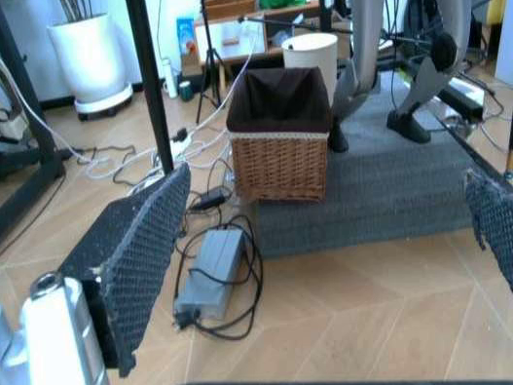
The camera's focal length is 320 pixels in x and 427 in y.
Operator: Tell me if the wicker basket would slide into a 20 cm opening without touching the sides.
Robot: no
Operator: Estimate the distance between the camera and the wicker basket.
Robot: around 93.3 cm
